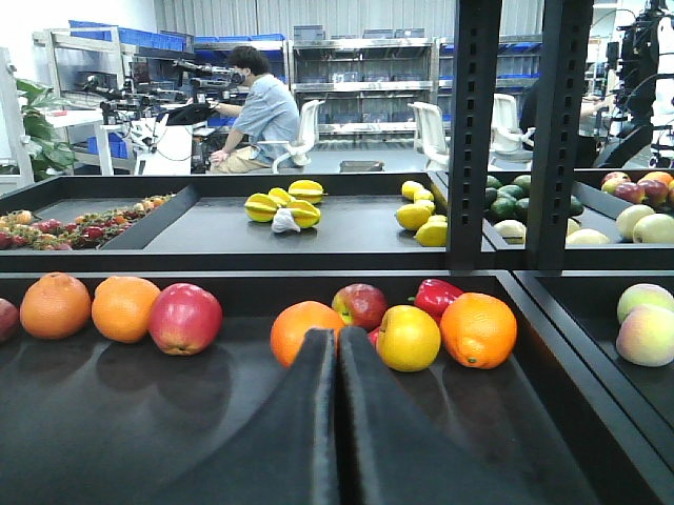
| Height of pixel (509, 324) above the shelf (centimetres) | 6.2 |
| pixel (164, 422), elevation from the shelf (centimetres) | 0.0 |
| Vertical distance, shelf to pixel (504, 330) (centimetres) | 5.9 |
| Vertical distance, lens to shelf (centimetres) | 36.9 |
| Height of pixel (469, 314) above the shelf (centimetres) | 7.4 |
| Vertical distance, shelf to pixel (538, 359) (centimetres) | 4.0 |
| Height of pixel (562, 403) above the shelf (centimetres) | 3.2 |
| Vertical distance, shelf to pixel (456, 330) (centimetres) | 5.6 |
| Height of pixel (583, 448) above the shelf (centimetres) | 2.4 |
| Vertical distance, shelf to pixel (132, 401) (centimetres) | 0.0 |
